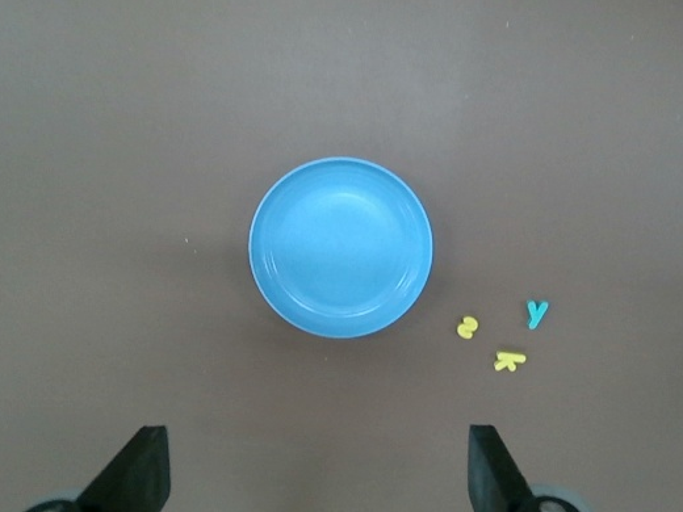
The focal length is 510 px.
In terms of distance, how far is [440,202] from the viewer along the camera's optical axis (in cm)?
56.2

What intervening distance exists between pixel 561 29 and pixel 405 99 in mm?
181

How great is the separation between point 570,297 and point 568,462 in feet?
0.691

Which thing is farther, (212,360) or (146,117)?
(212,360)

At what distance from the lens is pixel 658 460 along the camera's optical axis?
62.0 centimetres

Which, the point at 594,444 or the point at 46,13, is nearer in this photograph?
the point at 46,13

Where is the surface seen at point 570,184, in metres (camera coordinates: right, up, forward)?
(0.255, 0.080, 0.557)

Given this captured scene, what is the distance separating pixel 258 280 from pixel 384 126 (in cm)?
21.5

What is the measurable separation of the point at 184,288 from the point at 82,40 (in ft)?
0.935

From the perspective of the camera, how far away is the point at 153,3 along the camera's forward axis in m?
0.524

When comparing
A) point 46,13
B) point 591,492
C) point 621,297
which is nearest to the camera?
point 46,13

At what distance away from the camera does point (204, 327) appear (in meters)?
0.591

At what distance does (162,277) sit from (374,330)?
247 millimetres

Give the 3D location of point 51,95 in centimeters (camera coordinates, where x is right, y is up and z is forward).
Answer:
(-31.0, 17.2, 54.4)

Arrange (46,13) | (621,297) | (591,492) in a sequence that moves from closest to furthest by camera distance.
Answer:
1. (46,13)
2. (621,297)
3. (591,492)

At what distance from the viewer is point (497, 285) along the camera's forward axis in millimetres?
579

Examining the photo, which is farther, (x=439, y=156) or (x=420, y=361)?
(x=420, y=361)

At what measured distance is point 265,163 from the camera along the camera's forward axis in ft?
1.824

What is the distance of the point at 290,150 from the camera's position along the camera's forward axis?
0.553 meters

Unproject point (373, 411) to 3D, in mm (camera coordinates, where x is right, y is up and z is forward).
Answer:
(38, -185, 609)

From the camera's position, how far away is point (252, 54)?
1.750ft

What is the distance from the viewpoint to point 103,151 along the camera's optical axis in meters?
0.554

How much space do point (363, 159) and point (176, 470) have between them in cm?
43.4
